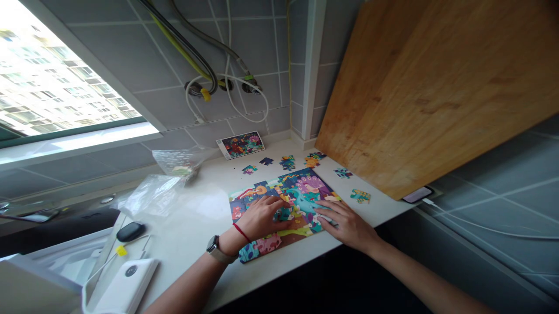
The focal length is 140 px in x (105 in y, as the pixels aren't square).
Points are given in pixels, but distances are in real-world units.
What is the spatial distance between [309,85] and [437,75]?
257 millimetres

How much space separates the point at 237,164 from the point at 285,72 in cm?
48.7

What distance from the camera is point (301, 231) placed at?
1.107 feet

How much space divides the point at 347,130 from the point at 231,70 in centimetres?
42.8

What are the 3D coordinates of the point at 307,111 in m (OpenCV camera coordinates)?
(0.112, -0.188, 0.472)

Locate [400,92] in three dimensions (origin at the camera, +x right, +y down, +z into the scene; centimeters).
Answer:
(25.6, -16.5, 27.7)

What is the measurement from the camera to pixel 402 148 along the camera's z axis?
0.310 m

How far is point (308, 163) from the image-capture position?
0.533 metres

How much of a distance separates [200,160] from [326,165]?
50.5 cm

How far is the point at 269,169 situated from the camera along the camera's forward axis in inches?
20.85

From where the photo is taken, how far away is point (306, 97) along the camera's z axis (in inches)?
16.89

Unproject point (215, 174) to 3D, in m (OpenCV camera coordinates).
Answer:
(-0.237, 0.116, 0.536)

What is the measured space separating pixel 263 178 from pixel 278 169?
3.10 inches

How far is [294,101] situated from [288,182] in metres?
0.410

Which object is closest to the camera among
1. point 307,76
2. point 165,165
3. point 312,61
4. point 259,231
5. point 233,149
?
point 259,231

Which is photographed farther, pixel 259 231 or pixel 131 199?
pixel 131 199

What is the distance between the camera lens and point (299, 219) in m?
0.361

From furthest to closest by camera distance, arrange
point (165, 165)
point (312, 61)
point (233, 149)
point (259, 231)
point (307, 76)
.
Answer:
point (233, 149) > point (165, 165) > point (307, 76) > point (312, 61) > point (259, 231)

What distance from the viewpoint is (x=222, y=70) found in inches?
15.70

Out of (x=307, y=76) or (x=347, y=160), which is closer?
(x=307, y=76)

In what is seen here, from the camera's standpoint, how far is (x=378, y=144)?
1.176ft

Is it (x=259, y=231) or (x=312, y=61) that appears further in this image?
(x=312, y=61)

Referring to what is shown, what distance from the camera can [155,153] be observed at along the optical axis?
0.398 m
